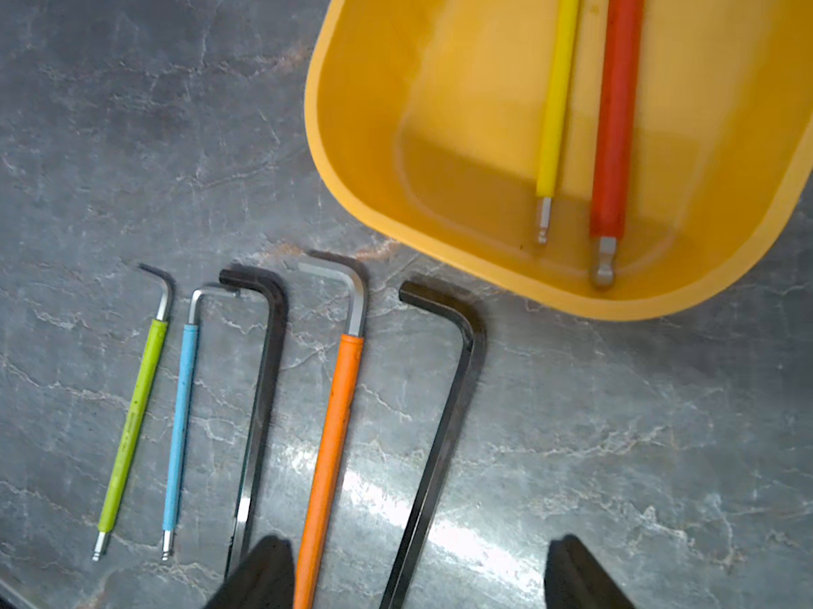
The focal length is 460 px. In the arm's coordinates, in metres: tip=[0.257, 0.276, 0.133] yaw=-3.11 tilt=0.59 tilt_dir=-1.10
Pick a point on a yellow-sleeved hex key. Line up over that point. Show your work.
Yellow-sleeved hex key: at (558, 88)
Where the gripper would land: (485, 442)
Error right in the picture ≈ 0.035 m
Error up in the picture ≈ 0.149 m
Picture right, in the arm's axes = (cos(yaw), sin(yaw)) = (cos(-3.11), sin(-3.11)) = (-1.000, -0.032)
Picture up, in the arm's axes = (-sin(yaw), cos(yaw)) = (0.032, -1.000)
Move = error right × picture right + error up × picture up = 0.035 × (-1.000, -0.032) + 0.149 × (0.032, -1.000) = (-0.030, -0.150) m
Target = tip + move = (0.257, 0.276) + (-0.030, -0.150) = (0.227, 0.126) m
Length of the move = √((-0.030)² + (-0.150)²) = 0.153 m
Already lined up (within 0.02 m)? 0.153 ≥ 0.02, so no
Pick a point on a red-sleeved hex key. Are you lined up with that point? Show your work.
Red-sleeved hex key: at (616, 122)
Where the gripper would land: (485, 442)
Error right in the picture ≈ 0.057 m
Error up in the picture ≈ 0.129 m
Picture right, in the arm's axes = (cos(yaw), sin(yaw)) = (cos(-3.11), sin(-3.11)) = (-1.000, -0.032)
Picture up, in the arm's axes = (-sin(yaw), cos(yaw)) = (0.032, -1.000)
Move = error right × picture right + error up × picture up = 0.057 × (-1.000, -0.032) + 0.129 × (0.032, -1.000) = (-0.053, -0.131) m
Target = tip + move = (0.257, 0.276) + (-0.053, -0.131) = (0.204, 0.145) m
Length of the move = √((-0.053)² + (-0.131)²) = 0.141 m
Lined up (within 0.02 m)? 0.141 ≥ 0.02, so no
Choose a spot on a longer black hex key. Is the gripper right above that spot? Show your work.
Longer black hex key: at (433, 460)
Where the gripper would land: (485, 442)
Error right in the picture ≈ -0.023 m
Error up in the picture ≈ -0.008 m
Picture right, in the arm's axes = (cos(yaw), sin(yaw)) = (cos(-3.11), sin(-3.11)) = (-1.000, -0.032)
Picture up, in the arm's axes = (-sin(yaw), cos(yaw)) = (0.032, -1.000)
Move = error right × picture right + error up × picture up = -0.023 × (-1.000, -0.032) + (-0.008) × (0.032, -1.000) = (0.023, 0.009) m
Target = tip + move = (0.257, 0.276) + (0.023, 0.009) = (0.280, 0.285) m
Length of the move = √(0.023² + 0.009²) = 0.025 m
Lined up (within 0.02 m)? 0.025 ≥ 0.02, so no
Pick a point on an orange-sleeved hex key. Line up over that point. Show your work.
Orange-sleeved hex key: at (330, 460)
Where the gripper would land: (485, 442)
Error right in the picture ≈ -0.075 m
Error up in the picture ≈ -0.011 m
Picture right, in the arm's axes = (cos(yaw), sin(yaw)) = (cos(-3.11), sin(-3.11)) = (-1.000, -0.032)
Picture up, in the arm's axes = (-sin(yaw), cos(yaw)) = (0.032, -1.000)
Move = error right × picture right + error up × picture up = -0.075 × (-1.000, -0.032) + (-0.011) × (0.032, -1.000) = (0.075, 0.013) m
Target = tip + move = (0.257, 0.276) + (0.075, 0.013) = (0.332, 0.289) m
Length of the move = √(0.075² + 0.013²) = 0.076 m
Already lined up (within 0.02 m)? 0.076 ≥ 0.02, so no
